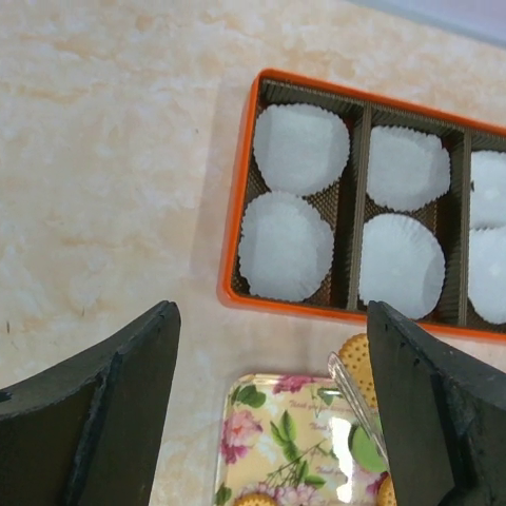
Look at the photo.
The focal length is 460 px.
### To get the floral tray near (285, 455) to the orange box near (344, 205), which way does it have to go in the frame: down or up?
up

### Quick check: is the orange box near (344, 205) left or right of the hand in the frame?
right

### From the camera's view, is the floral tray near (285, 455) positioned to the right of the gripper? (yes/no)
yes

